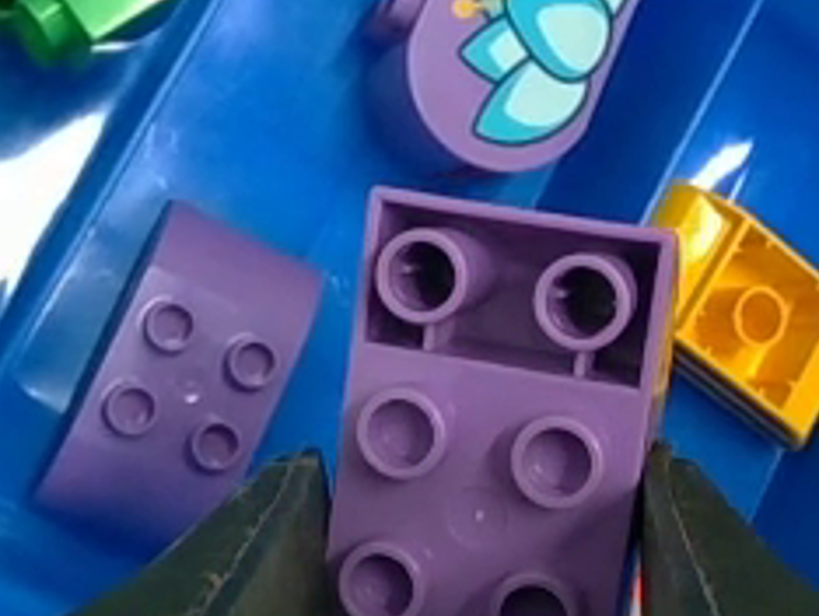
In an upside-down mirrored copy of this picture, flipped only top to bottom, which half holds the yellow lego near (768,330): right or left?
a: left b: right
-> b: right
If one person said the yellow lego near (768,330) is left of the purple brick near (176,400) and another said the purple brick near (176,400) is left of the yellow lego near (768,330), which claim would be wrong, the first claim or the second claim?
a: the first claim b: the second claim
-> a: the first claim
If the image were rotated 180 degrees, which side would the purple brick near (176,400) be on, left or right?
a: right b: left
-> a: right
